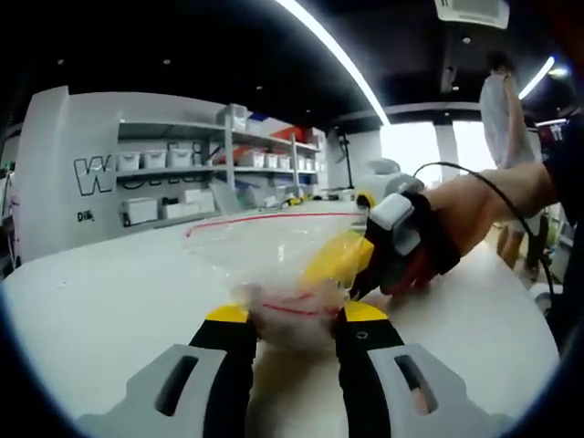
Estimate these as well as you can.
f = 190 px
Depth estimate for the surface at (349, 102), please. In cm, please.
around 379.7 centimeters
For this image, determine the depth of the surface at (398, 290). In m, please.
around 0.152 meters
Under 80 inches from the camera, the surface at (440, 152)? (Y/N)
N
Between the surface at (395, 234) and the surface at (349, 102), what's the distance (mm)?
around 4730 millimeters
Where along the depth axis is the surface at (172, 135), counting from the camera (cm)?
around 202.9 centimeters
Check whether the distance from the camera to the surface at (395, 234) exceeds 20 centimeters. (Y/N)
N
